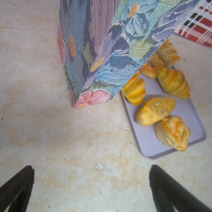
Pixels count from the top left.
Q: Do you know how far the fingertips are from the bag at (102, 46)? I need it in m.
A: approximately 0.123 m
